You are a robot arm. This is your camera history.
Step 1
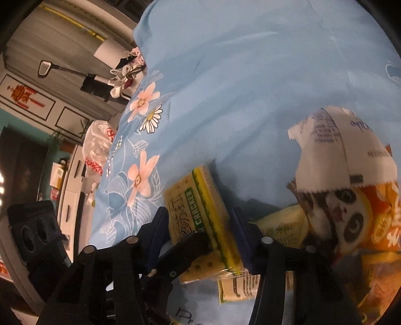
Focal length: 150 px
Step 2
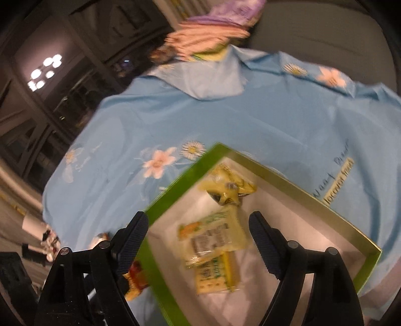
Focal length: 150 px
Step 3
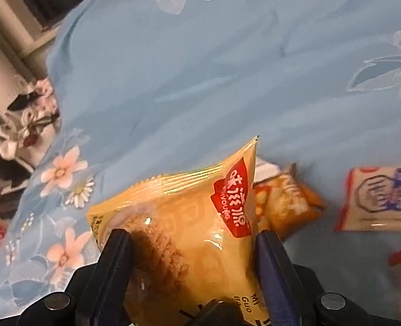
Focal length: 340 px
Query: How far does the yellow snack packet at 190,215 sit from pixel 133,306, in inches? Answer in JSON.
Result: {"estimate_in": 1.8}
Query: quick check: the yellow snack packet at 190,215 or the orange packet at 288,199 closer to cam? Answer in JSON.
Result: {"estimate": "yellow snack packet"}
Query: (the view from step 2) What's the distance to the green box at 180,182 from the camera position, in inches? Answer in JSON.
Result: {"estimate_in": 9.3}
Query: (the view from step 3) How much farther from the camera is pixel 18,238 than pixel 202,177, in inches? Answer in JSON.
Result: {"estimate_in": 13.8}
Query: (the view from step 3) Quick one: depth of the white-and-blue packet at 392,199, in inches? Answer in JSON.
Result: {"estimate_in": 9.7}
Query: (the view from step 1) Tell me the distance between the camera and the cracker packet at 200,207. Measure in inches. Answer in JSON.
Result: {"estimate_in": 4.8}
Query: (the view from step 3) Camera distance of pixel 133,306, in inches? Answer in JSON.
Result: {"estimate_in": 4.8}
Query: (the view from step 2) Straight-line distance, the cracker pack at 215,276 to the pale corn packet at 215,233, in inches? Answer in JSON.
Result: {"estimate_in": 2.4}
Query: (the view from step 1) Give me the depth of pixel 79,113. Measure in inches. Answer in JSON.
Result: {"estimate_in": 61.3}
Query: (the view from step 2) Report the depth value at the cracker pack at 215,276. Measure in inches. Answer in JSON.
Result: {"estimate_in": 6.5}
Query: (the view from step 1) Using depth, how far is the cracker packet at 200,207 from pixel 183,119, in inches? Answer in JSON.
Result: {"estimate_in": 5.3}
